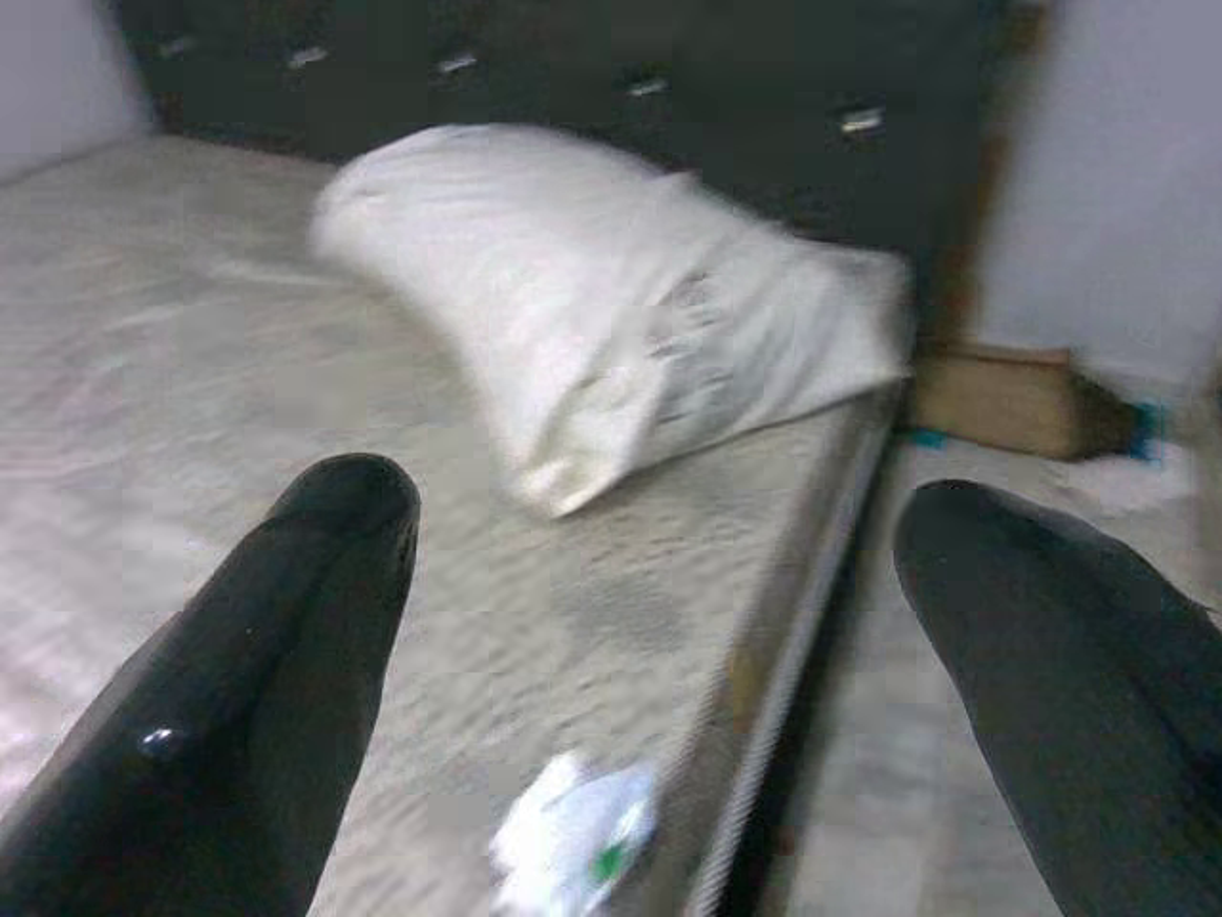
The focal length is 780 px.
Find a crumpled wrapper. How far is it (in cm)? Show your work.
Position in the image: (568, 856)
Edges: (495, 834), (652, 834)
Size in the image = 652 − 495 = 157 px
Real size ≈ 8.6 cm
Depth = focal length × real size / size in the image = 780 × 8.6 / 157 = 42.7 cm
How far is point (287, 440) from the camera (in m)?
0.727
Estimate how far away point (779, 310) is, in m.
0.689
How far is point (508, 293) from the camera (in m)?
0.687
